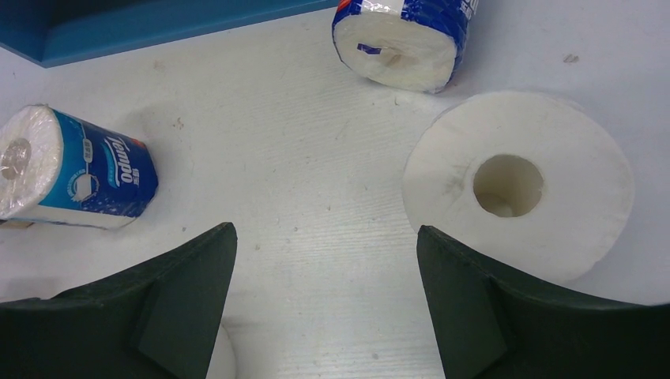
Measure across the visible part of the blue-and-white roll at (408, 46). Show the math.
Real span ≈ 10.1 cm
Edges: (335, 46), (464, 46)
Span in pixels = 464 − 335 = 129 px
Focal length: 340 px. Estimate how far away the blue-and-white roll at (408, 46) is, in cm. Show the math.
Distance from the camera = focal length × real span / span in pixels = 340 × 10.1 / 129 = 26.6 cm
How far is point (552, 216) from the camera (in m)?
0.173
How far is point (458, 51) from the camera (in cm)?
24.5
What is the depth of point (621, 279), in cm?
24.0
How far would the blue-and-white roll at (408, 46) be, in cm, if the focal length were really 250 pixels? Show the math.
Distance from the camera = focal length × real span / span in pixels = 250 × 10.1 / 129 = 19.6 cm
